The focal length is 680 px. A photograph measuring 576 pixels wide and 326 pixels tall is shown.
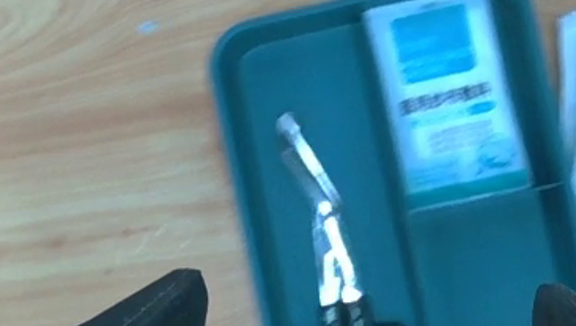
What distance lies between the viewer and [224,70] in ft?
1.13

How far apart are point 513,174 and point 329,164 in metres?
0.09

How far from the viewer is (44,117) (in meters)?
0.38

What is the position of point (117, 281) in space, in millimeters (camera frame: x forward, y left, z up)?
(363, 88, -62)

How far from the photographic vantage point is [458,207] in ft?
1.09

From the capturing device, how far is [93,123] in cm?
37.3

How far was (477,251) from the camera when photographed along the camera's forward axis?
33.1cm

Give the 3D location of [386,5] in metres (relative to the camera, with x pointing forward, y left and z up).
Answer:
(0.332, -0.048, 0.076)

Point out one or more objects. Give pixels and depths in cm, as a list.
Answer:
- blue-and-white packet (443,95): 32.7 cm
- tray (485,296): 32.8 cm

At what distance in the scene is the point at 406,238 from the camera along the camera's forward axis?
13.11 inches

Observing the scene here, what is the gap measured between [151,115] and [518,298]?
0.690 ft

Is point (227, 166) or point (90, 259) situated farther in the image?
point (90, 259)

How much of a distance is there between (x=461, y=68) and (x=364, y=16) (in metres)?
0.06

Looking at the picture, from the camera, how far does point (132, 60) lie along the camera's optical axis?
372 mm

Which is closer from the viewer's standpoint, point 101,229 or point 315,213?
point 315,213

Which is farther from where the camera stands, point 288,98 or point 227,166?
point 288,98

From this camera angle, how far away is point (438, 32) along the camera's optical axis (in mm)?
327

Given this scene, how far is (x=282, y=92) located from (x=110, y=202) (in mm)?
107
